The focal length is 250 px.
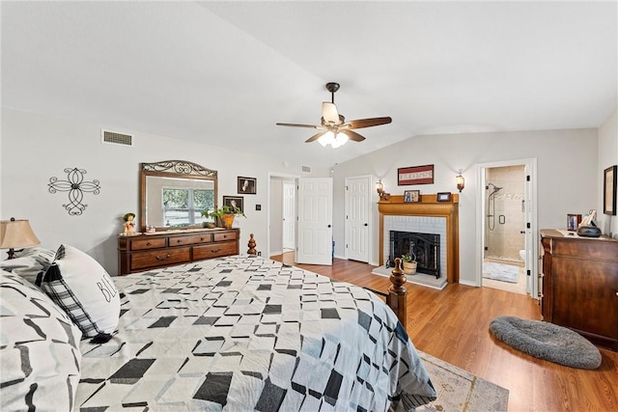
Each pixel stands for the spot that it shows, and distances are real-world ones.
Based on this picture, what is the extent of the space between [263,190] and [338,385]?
428 cm

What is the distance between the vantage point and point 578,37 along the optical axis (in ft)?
5.47

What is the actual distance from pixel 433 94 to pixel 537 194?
7.54ft

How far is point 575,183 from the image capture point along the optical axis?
331 cm

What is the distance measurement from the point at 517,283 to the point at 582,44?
381 centimetres

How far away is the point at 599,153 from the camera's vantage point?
3123mm

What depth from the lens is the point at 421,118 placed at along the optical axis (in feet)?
11.9

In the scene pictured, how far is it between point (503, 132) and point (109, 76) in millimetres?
5077

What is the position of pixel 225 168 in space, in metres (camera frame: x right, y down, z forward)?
(-1.50, -0.67, 4.48)

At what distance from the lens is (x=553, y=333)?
2432 millimetres

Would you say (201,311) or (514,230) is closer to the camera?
(201,311)

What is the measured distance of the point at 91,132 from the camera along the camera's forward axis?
10.2 ft

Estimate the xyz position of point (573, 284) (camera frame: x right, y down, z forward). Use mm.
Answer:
(2651, 785, 2510)

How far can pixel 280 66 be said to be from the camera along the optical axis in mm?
2420

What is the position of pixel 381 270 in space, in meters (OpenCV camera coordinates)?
(1.42, 1.26, 4.86)

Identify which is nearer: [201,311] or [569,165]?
[201,311]

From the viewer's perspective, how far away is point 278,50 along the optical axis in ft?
7.16

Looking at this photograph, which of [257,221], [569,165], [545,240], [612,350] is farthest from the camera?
[257,221]

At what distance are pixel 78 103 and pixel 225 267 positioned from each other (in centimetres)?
247

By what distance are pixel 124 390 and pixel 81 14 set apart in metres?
2.34

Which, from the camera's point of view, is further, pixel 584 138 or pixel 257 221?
pixel 257 221

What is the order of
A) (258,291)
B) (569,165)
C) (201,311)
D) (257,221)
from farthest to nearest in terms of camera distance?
1. (257,221)
2. (569,165)
3. (258,291)
4. (201,311)

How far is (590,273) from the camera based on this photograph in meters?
2.42
